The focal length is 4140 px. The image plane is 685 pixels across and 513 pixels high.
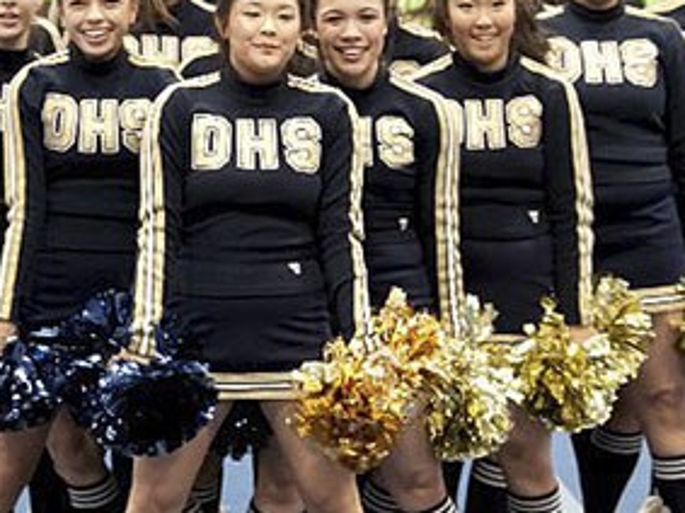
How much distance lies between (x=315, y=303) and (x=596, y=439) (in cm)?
201

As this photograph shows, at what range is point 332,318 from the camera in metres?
8.17

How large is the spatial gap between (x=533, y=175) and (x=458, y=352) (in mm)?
578

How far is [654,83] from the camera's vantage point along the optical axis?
9219 millimetres

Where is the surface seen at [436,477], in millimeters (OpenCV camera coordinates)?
(195, 457, 8556)

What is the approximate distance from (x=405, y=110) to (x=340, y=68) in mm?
161

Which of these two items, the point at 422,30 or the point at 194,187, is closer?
the point at 194,187

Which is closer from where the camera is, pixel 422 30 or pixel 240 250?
pixel 240 250

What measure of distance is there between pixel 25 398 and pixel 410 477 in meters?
0.83

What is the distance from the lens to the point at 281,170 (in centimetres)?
808

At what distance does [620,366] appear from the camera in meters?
8.88

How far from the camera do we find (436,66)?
29.2ft

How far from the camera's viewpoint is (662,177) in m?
9.29

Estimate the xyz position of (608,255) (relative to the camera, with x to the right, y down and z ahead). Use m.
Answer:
(0.60, 0.00, 9.30)

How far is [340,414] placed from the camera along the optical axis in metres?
7.83

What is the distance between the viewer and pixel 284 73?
821 centimetres

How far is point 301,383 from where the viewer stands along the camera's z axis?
25.9 ft

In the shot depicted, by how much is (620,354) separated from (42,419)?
1.36 meters

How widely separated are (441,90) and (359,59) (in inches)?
13.6

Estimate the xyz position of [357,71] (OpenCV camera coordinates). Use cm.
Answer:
(3, -38, 852)
